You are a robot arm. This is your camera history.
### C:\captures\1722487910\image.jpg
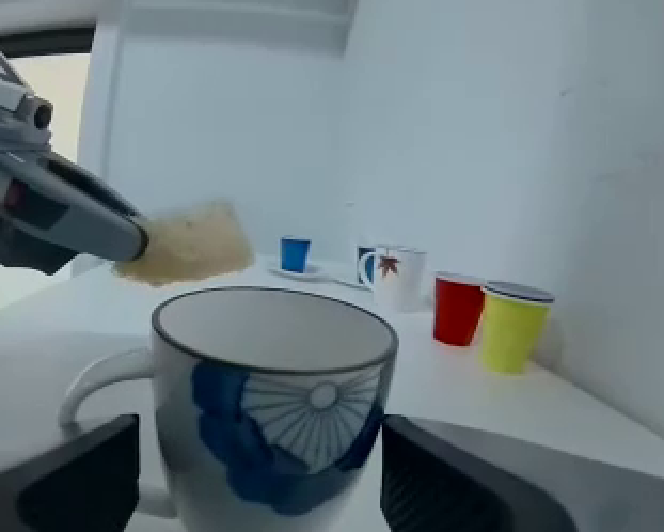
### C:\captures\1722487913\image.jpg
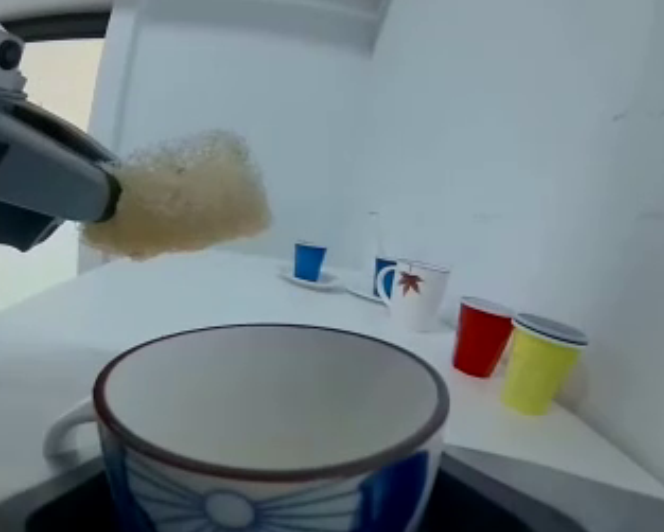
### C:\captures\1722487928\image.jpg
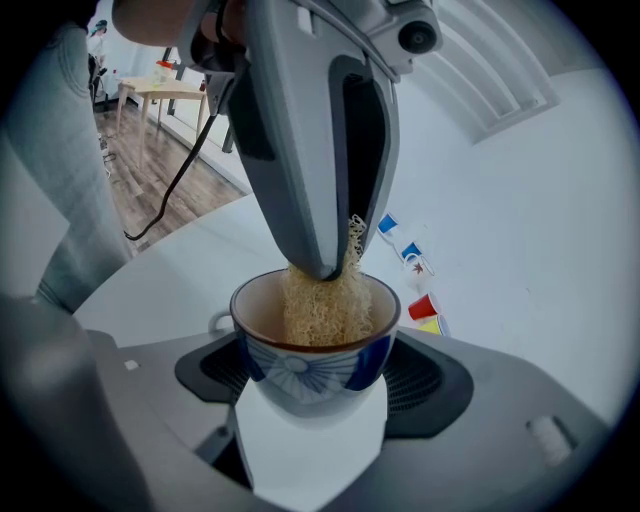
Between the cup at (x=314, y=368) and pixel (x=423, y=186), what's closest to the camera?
the cup at (x=314, y=368)
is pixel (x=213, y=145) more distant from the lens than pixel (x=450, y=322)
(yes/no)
yes
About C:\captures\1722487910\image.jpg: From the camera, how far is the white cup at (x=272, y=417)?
approximately 5.8 cm
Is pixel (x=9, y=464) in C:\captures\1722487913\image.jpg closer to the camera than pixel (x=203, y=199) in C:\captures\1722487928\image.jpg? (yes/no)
yes
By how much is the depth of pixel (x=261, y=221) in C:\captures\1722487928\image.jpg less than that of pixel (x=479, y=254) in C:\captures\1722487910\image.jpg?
20.6 cm
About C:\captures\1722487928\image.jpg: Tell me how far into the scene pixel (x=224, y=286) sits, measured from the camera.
approximately 17.5 cm
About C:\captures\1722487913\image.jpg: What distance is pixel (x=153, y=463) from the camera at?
approximately 4.8 cm
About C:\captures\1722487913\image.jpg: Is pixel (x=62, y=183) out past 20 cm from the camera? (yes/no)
no
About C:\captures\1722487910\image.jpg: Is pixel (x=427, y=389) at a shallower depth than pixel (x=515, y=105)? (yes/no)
yes
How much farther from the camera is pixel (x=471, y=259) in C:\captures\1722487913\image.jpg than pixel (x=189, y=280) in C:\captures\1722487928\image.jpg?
36.6 cm
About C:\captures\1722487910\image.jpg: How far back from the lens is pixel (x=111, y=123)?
approximately 103.7 cm
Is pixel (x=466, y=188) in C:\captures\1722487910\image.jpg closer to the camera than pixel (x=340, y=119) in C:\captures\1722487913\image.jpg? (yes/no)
yes
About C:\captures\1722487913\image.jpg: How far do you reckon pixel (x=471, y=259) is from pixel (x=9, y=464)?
approximately 58.9 cm
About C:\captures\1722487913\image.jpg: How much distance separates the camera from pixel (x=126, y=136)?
approximately 104.5 cm
